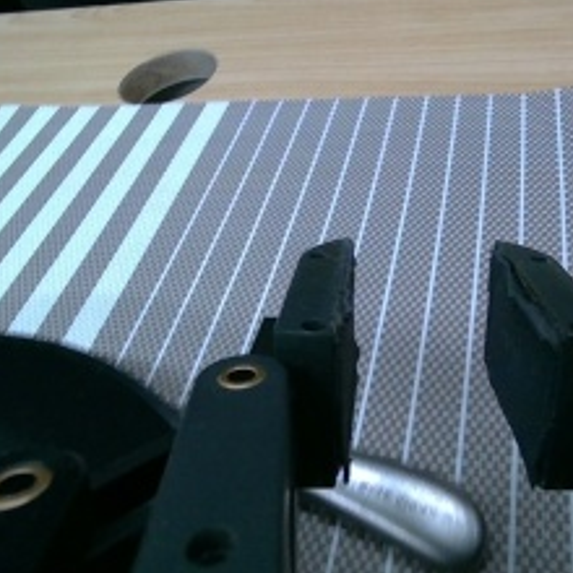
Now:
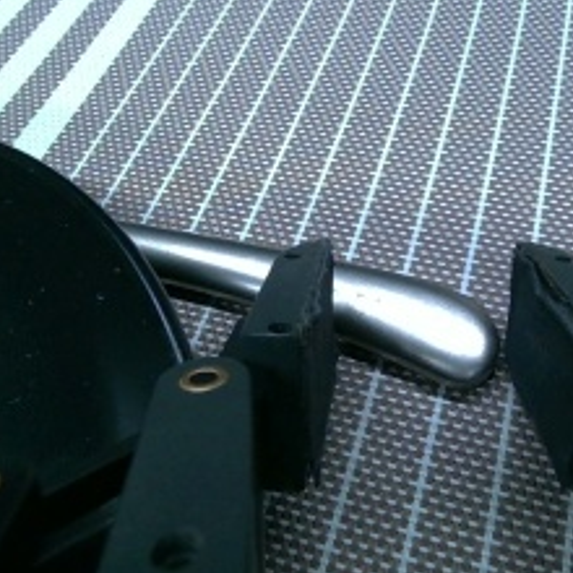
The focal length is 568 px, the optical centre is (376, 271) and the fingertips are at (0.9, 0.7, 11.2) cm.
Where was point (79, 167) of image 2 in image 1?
[125, 348]
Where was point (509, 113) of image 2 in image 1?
[485, 242]
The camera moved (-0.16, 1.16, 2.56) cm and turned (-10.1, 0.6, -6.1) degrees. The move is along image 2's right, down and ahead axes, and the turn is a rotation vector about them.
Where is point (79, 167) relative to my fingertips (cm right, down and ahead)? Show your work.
In image 1: (125, 348)
Lens distortion: small
With the camera's turn undone = (125, 348) rotated by (10.1, -0.6, 6.1) degrees = (117, 220)
Parallax in y = 220 - 167 = 53 px
Pixels from centre = 220 - 271 = -51 px
Depth = (focal length * move down - pixels from centre * move ahead) / parallax = (568 * 1.16 - (-51) * 2.56) / 53 = (658.88 - (-130.56)) / 53 = 789.44 / 53 = 14.9 cm
Right of the camera = (x - centre x) * depth / focal length = (79 - 376) * 14.9 / 568 = -7.8 cm
Down from the camera = (y - centre y) * depth / focal length = (167 - 271) * 14.9 / 568 = -2.7 cm
From the fingertips = (right, down, depth) - fingertips = (-7.8, -2.7, 14.9) - (0.9, 0.7, 11.2) = (-8.7, -3.4, 3.7) cm
Between the fingers? no
